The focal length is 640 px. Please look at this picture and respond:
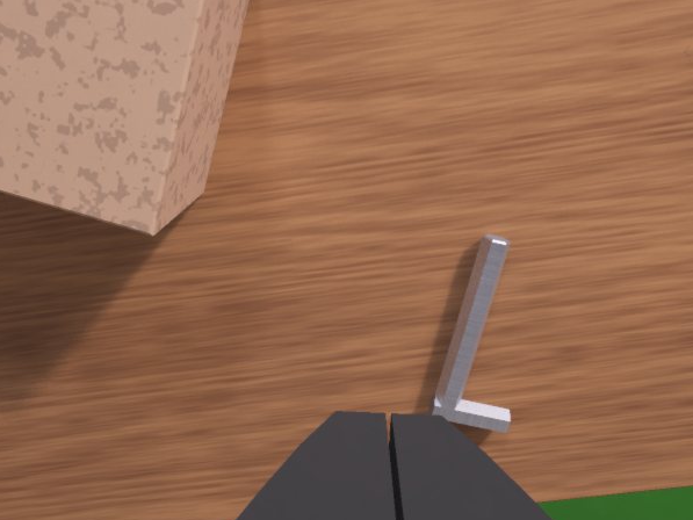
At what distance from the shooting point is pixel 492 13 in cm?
19.0

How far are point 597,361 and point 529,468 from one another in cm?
4.8

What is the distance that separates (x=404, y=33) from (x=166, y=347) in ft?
0.433

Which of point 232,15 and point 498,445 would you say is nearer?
point 232,15

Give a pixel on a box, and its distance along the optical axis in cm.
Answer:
(103,91), 14.5 cm

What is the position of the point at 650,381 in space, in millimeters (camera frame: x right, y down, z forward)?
(107, 43, 225)

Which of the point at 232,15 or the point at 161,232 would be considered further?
the point at 161,232

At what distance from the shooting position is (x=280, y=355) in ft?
0.738

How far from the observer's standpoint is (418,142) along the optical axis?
0.202 meters

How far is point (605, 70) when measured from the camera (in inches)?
7.63

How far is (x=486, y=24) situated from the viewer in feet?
0.626

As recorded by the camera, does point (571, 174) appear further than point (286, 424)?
No

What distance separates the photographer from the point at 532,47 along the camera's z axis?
19.2 centimetres

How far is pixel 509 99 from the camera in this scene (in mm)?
197

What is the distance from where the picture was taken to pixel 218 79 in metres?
0.179

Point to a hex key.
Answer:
(470, 341)

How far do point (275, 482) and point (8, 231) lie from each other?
17.4cm

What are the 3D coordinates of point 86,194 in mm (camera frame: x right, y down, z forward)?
(-62, -16, 153)

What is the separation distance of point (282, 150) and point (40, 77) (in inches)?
3.02
